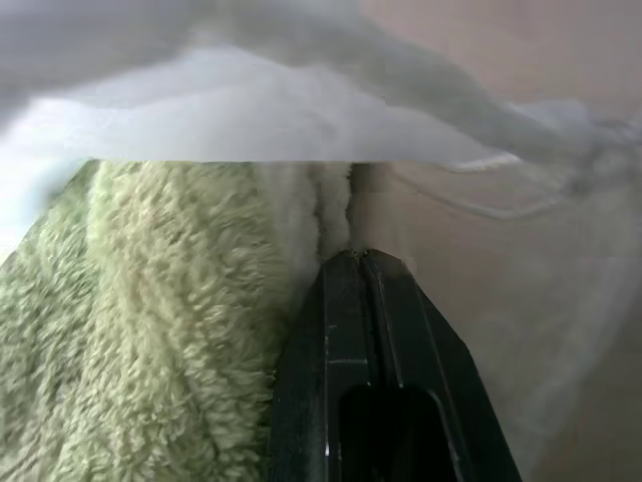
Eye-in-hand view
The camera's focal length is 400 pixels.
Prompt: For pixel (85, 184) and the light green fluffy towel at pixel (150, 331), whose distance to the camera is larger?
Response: I think pixel (85, 184).

